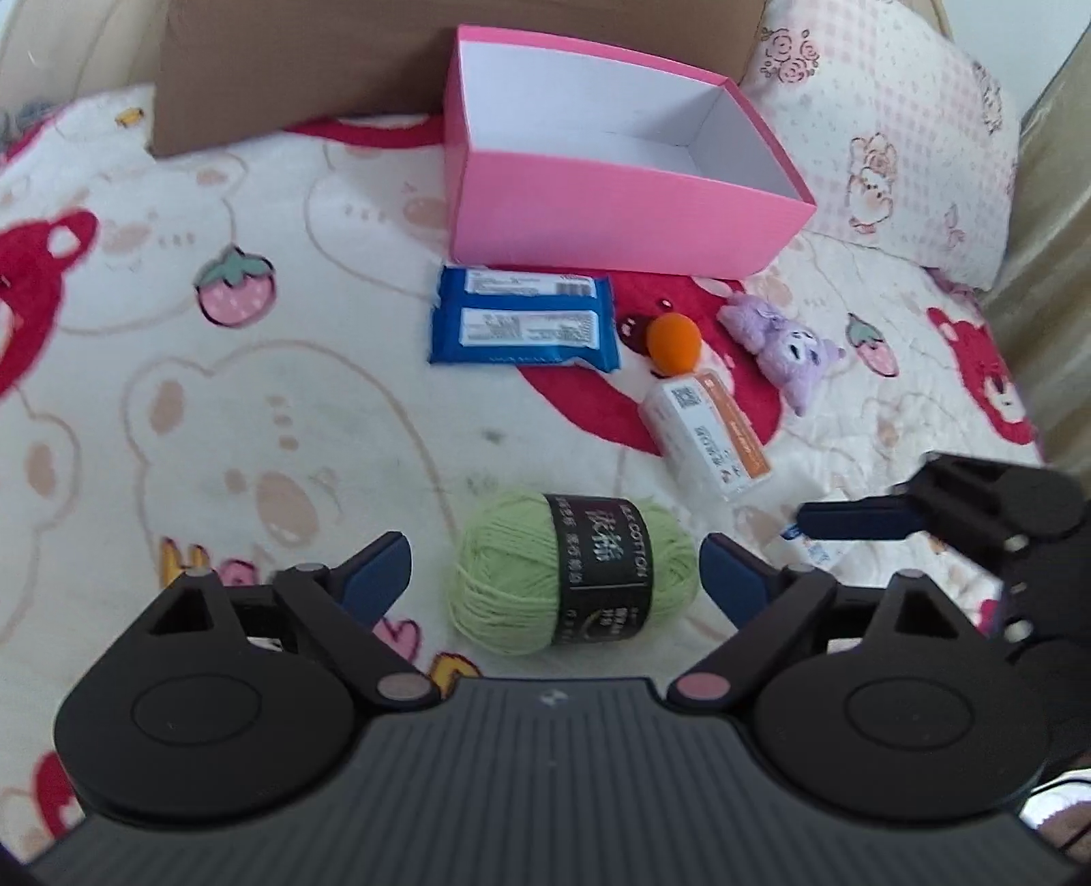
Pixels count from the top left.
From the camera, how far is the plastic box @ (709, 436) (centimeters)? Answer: around 30.6cm
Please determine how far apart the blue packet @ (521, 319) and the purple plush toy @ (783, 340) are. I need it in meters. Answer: around 0.209m
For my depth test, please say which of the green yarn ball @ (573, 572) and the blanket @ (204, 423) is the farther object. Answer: the blanket
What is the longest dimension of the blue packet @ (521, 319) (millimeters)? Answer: around 120mm
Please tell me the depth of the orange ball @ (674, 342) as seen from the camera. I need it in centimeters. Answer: around 34.5cm
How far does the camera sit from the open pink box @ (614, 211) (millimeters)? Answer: around 332mm
